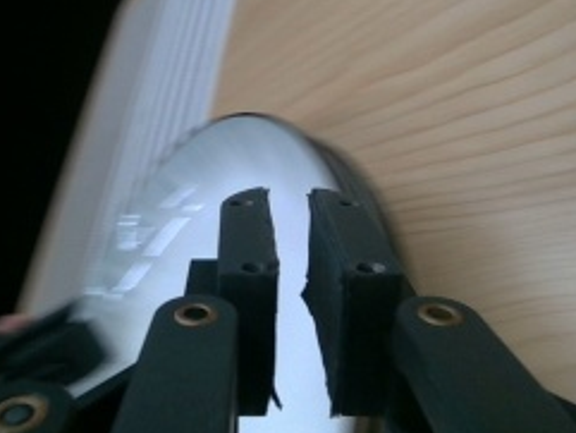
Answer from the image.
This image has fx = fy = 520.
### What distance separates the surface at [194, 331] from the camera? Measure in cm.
Approx. 6.8 cm

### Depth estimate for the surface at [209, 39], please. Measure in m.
Approx. 0.379 m

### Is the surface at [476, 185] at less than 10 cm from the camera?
No

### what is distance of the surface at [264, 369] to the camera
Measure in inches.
Approx. 3.1 in

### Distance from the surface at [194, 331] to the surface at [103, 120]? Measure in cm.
Approx. 53.0 cm

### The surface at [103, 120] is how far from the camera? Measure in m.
Approx. 0.548 m

